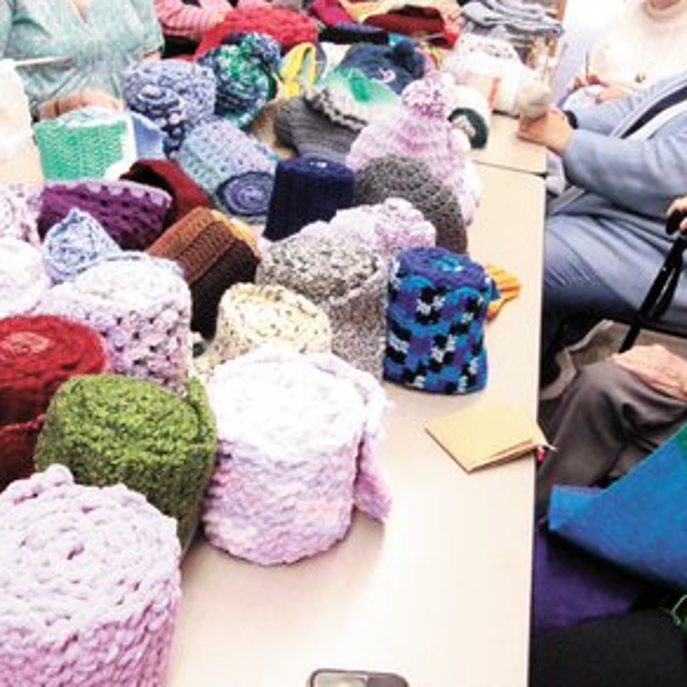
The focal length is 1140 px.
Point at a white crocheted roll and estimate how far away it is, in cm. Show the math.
Pixel: (292, 455)
Opposite edges: (267, 563), (316, 354)
Span in the image = √((316 − 267)² + (563 − 354)²) = 215 px
True span ≈ 15.5 cm
Depth = focal length × true span / span in the image = 1140 × 15.5 / 215 = 82.2 cm
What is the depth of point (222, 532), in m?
0.836
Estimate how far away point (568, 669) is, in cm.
106.5
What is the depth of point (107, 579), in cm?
65.0
